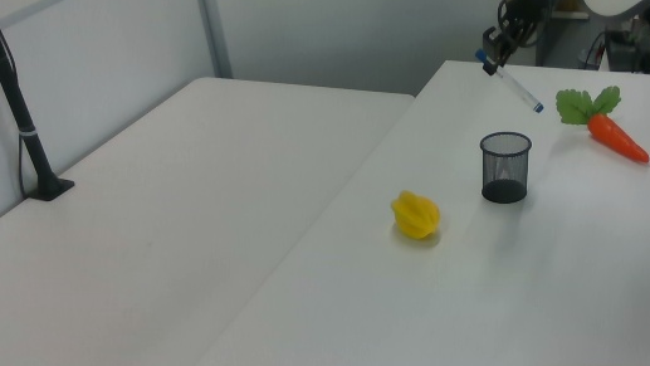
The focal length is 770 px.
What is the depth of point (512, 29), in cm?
113.5
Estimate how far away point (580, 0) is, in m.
0.968
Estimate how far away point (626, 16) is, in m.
0.957
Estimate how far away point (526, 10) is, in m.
1.101
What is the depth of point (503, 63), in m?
1.232
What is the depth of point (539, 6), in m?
1.094
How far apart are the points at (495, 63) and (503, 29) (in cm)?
8.6
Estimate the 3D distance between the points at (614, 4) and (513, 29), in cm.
22.5
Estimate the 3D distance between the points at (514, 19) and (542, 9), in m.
0.043
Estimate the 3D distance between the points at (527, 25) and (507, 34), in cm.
4.2
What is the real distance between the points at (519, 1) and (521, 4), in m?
0.004
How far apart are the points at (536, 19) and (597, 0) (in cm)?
17.9
